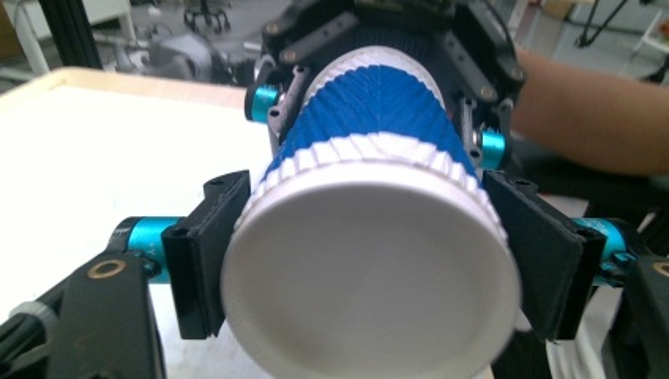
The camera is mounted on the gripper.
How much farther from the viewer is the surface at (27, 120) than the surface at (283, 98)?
About 24.7 centimeters
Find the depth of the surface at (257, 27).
About 322.2 centimeters
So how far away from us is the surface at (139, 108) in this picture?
About 44.9 centimeters
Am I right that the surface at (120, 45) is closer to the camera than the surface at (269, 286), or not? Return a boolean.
False
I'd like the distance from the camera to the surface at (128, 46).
About 228.8 centimeters
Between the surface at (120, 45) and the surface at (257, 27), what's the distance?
About 130.7 centimeters
